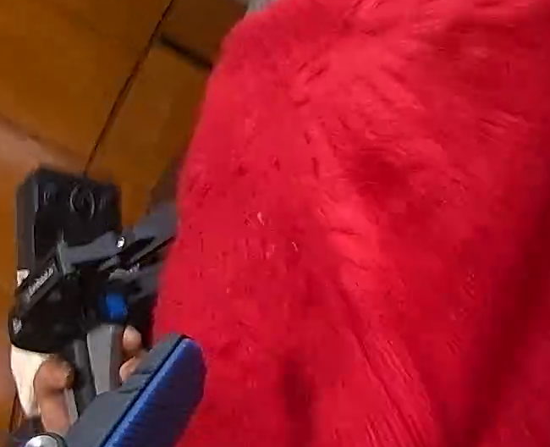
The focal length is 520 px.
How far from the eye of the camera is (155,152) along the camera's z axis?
137.0cm

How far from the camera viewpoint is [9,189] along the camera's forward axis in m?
1.180

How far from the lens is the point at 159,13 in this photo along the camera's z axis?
1.478 meters

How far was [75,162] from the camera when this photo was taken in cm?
127.1

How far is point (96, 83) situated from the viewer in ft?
4.410

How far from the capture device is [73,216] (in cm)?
33.2

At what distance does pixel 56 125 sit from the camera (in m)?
1.273

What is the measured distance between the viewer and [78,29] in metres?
1.350

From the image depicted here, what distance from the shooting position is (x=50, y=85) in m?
1.286
